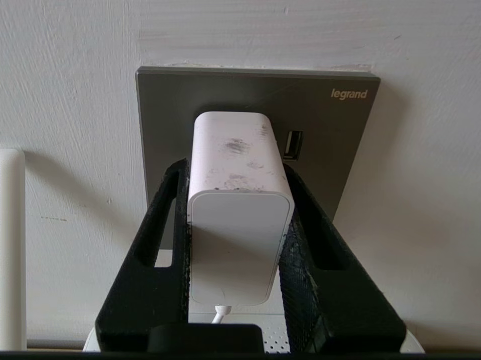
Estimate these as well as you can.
Question: To turn away from the wall socket, should the wrist camera pan left or right?
(a) right
(b) left
Answer: b

Question: Suppose the wall socket and the adapter trade spots. Would the wall socket then be the one farther left in the image?
(a) no
(b) yes
Answer: b

